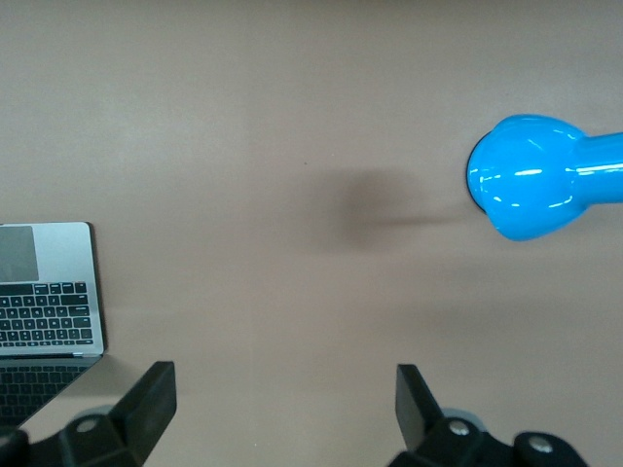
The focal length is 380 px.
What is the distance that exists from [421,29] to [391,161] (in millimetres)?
189

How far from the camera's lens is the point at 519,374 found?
60.6cm

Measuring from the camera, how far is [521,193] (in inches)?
12.98

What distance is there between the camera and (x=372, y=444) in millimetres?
622

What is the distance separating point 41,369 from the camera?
55.1cm

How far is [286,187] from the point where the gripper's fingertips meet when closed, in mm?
421

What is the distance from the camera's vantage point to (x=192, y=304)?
58.6cm

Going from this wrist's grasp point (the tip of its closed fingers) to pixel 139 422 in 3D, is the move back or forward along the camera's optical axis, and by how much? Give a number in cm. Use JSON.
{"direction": "back", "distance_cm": 4.5}

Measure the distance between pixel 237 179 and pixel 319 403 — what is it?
1.250 ft

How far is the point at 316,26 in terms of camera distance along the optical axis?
1.743ft

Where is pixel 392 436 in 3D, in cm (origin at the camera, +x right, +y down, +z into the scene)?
(13.1, 33.4, 62.0)

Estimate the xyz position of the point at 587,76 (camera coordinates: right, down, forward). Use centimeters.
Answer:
(39.8, -23.1, 54.3)

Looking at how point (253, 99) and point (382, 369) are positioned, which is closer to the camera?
point (253, 99)

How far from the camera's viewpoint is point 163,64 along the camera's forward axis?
53.7 cm

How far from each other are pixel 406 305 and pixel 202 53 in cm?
48.3

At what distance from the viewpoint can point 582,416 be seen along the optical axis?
2.025 feet

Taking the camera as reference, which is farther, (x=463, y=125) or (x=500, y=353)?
(x=500, y=353)

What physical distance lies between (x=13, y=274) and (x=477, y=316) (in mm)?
720

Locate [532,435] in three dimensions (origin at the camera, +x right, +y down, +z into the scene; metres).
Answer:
(0.058, 0.053, 0.098)

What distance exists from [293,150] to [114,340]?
0.411m

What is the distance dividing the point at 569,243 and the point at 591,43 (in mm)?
292

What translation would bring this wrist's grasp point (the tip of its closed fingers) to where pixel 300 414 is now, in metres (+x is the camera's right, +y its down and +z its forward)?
(-0.012, 0.235, 0.450)

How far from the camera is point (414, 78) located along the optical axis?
54.2 centimetres

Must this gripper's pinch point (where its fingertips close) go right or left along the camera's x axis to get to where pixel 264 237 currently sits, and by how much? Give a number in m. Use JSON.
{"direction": "left", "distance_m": 0.064}
